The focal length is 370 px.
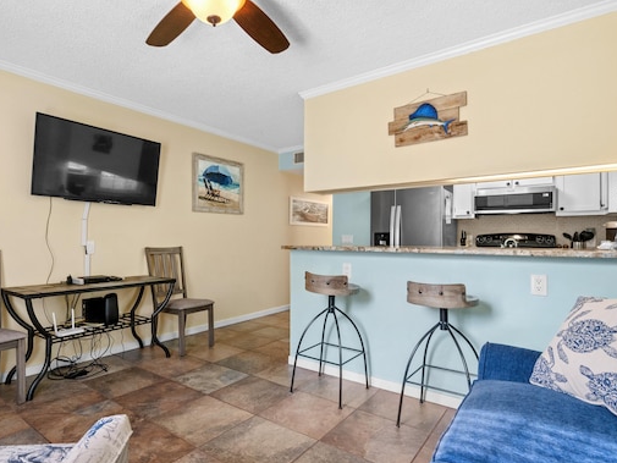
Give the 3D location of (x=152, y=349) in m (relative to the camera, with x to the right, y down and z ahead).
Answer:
(-1.61, 1.22, 3.66)

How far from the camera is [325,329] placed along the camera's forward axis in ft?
10.6

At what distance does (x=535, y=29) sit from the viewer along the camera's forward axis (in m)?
2.60

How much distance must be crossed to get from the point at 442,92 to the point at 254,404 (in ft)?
8.75

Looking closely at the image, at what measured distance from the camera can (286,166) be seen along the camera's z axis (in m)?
5.66

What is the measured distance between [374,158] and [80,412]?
9.46ft

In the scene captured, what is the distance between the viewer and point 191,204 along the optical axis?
435 cm

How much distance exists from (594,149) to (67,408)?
3.77 meters

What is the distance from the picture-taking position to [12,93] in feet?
9.42

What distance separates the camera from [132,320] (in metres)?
3.29

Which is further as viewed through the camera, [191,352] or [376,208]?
[376,208]

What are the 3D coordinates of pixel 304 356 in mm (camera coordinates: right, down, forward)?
(-41, 1113, 3295)

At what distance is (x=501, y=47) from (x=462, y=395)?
7.88 feet

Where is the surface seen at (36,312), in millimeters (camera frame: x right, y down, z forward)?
(-2315, 684, 2957)

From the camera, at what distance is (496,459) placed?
3.83ft

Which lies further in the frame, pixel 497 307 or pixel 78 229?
pixel 78 229

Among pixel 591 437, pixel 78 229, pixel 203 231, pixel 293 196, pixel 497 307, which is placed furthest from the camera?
pixel 293 196

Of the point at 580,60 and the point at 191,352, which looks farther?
the point at 191,352

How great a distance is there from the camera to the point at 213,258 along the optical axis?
463 centimetres

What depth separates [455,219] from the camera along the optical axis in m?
4.59

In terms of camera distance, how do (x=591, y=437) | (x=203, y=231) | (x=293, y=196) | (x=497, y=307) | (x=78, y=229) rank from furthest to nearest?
(x=293, y=196) > (x=203, y=231) > (x=78, y=229) > (x=497, y=307) > (x=591, y=437)

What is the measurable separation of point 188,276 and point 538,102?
3.68 meters

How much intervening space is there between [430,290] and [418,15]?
1713mm
